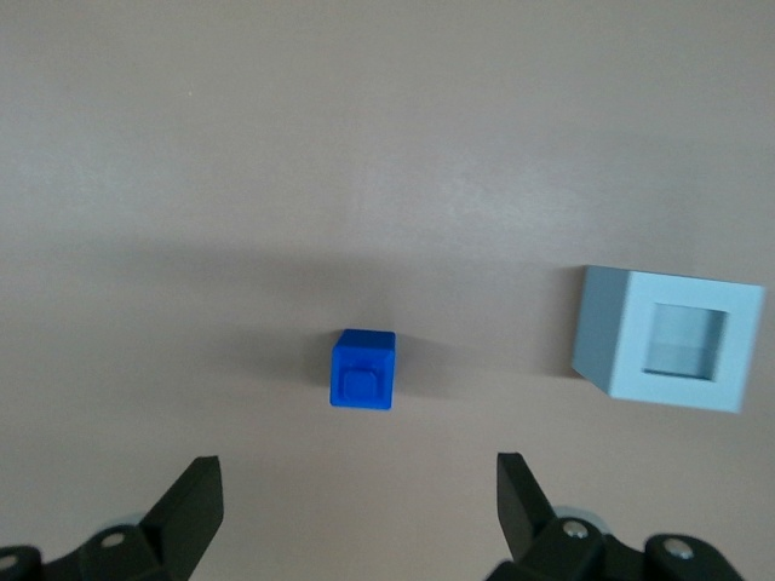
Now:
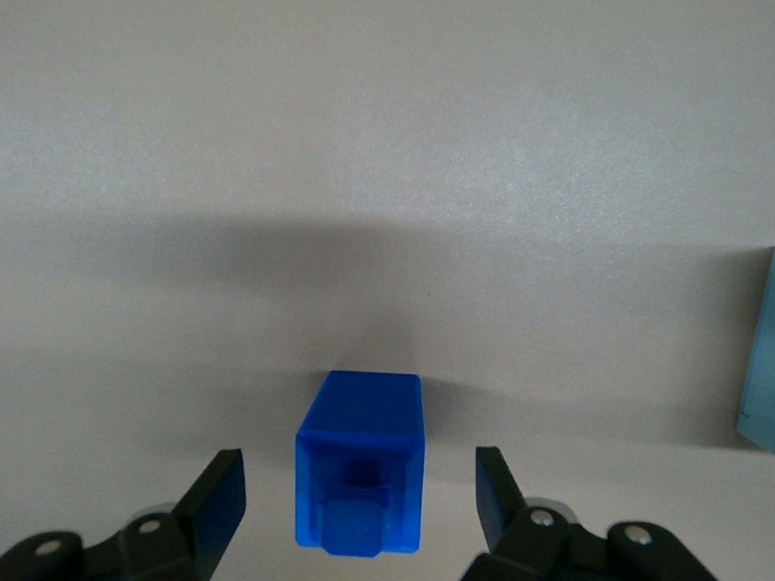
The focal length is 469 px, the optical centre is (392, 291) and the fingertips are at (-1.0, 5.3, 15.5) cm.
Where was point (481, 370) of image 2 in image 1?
[429, 330]
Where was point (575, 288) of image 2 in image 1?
[482, 285]
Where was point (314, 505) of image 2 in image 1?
[340, 383]
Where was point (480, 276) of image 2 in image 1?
[429, 277]
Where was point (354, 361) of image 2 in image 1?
[358, 323]
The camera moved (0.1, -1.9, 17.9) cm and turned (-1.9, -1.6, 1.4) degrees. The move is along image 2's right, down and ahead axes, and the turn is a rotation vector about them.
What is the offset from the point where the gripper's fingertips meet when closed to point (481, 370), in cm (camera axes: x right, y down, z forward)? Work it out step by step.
Same point in image 1: (429, 330)
Lens distortion: small
Without the rotation = (429, 330) rotated by (1.9, 1.6, -1.4) degrees = (443, 313)
Shift in y = 313 − 370 = -57 px
Pixels from centre = 313 − 291 = 22 px
Depth = (focal length × move down − pixels from centre × move ahead) ÷ shift = (469 × (-1.9) − 22 × 17.9) ÷ (-57) = (-891.1 − 393.8) ÷ (-57) = -1284.9 ÷ (-57) = 22.5 cm
Right of the camera = (x − centre x) × depth ÷ focal length = (481 − 392) × 22.5 ÷ 469 = 4.3 cm
Down from the camera = (y − centre y) × depth ÷ focal length = (370 − 291) × 22.5 ÷ 469 = 3.8 cm
Offset = (right, down, depth) − fingertips = (4.3, 3.8, 22.5) − (-1.0, 5.3, 15.5) = (5.3, -1.5, 7.0) cm
Between the fingers? no
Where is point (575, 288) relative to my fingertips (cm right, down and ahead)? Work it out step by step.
Same point in image 1: (482, 285)
Lens distortion: small
Without the rotation = (482, 285) rotated by (1.9, 1.6, -1.4) degrees = (495, 267)
Shift in x = 495 − 575 = -80 px
Pixels from centre = 495 − 392 = 103 px
Depth = (focal length × move right − pixels from centre × move ahead) ÷ shift = (469 × 0.1 − 103 × 17.9) ÷ (-80) = (46.9 − 1843.7) ÷ (-80) = -1796.8 ÷ (-80) = 22.5 cm
Right of the camera = (x − centre x) × depth ÷ focal length = (575 − 392) × 22.5 ÷ 469 = 8.8 cm
Down from the camera = (y − centre y) × depth ÷ focal length = (288 − 291) × 22.5 ÷ 469 = -0.1 cm
Offset = (right, down, depth) − fingertips = (8.8, -0.1, 22.5) − (-1.0, 5.3, 15.5) = (9.8, -5.4, 7.0) cm
Between the fingers? no
